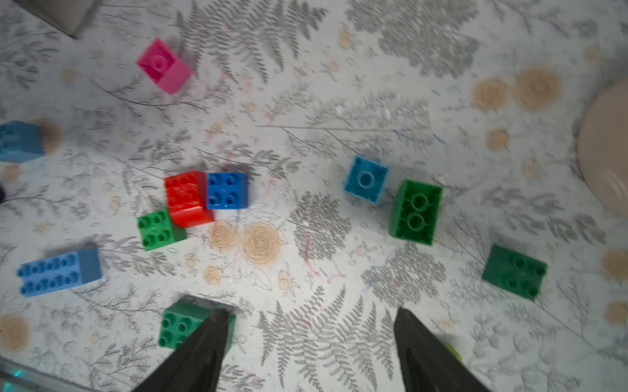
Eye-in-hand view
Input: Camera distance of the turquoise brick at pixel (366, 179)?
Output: approximately 19 cm
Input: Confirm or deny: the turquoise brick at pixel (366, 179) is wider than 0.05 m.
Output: no
